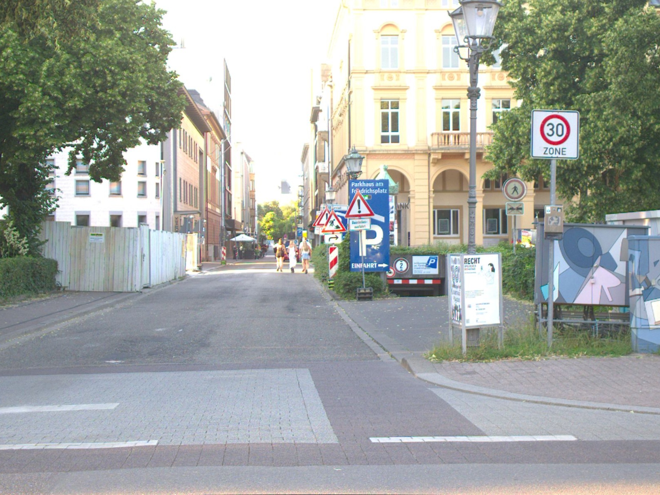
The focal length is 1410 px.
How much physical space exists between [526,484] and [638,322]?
12.1 meters

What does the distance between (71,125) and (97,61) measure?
80.3 inches

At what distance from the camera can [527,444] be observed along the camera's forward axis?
10199mm

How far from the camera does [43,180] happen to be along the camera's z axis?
42.7 m

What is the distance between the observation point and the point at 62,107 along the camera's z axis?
1477 inches

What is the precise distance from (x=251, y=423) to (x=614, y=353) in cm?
682

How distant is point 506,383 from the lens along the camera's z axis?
14.8 m

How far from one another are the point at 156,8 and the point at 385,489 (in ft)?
118

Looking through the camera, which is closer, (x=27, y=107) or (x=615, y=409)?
(x=615, y=409)

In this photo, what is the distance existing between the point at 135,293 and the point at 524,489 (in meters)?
34.2

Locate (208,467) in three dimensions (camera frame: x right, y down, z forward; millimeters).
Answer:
(-776, 1401, 9065)

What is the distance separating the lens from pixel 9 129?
1602 inches

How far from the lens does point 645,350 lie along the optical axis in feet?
56.0

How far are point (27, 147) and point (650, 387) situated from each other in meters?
29.6

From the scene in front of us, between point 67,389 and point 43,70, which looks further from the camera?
point 43,70

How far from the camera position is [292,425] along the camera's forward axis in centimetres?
1130

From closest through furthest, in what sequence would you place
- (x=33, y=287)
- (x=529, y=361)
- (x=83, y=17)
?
(x=529, y=361) < (x=83, y=17) < (x=33, y=287)

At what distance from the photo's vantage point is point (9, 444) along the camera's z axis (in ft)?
34.5

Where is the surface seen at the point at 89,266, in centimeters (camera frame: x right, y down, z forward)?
(-747, 58, 4384)

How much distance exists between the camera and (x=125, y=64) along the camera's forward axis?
3853cm

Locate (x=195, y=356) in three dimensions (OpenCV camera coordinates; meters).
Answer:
(-1.84, 1.48, 19.38)

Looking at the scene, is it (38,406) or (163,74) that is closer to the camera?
(38,406)

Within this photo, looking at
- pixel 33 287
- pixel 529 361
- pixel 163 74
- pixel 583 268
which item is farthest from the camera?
pixel 163 74
